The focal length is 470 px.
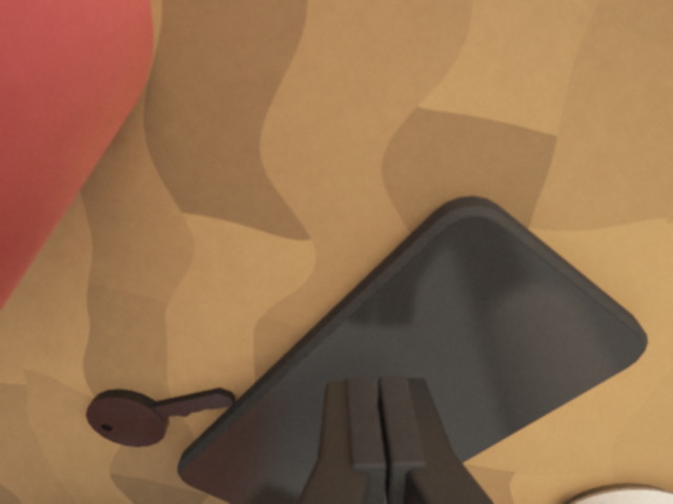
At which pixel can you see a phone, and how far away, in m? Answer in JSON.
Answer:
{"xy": [441, 326], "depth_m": 0.124}

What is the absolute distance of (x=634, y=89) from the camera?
96 mm

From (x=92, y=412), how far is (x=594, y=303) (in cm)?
16.0

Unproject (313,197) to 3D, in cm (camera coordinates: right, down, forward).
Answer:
(-0.6, -1.3, 11.5)

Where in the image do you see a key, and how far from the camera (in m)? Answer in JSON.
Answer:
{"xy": [146, 414], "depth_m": 0.160}

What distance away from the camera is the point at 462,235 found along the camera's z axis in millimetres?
109

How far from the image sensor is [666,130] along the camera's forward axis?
0.101 metres

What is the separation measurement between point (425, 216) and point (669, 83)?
0.056 m

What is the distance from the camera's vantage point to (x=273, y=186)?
0.113m

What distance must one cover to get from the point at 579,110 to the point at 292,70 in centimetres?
6.1

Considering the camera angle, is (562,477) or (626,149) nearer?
(626,149)

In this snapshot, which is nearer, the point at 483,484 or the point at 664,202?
the point at 664,202

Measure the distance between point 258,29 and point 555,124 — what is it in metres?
0.066

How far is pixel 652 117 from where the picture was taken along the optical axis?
3.91 inches

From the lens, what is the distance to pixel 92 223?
122mm

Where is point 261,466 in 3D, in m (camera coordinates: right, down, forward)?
(-0.027, 0.076, 0.166)

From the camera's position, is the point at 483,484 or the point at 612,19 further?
the point at 483,484

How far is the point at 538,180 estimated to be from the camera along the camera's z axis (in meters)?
0.109

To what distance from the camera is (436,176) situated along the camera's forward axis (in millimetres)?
110
